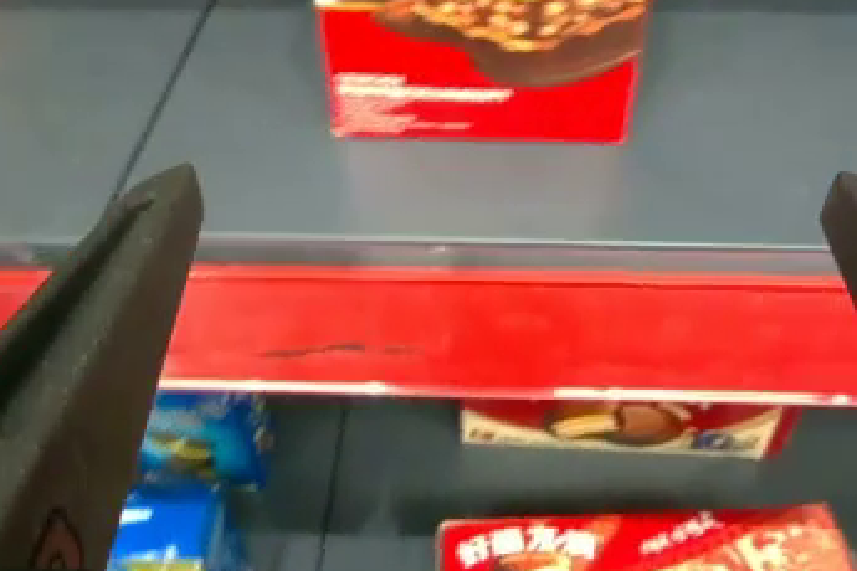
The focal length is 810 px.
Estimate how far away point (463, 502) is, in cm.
67.2
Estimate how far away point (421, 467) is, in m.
0.695
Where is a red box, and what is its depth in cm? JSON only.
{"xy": [659, 428], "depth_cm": 67.3}
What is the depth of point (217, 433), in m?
0.621
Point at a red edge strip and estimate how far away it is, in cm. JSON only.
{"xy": [329, 331], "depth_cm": 26.6}
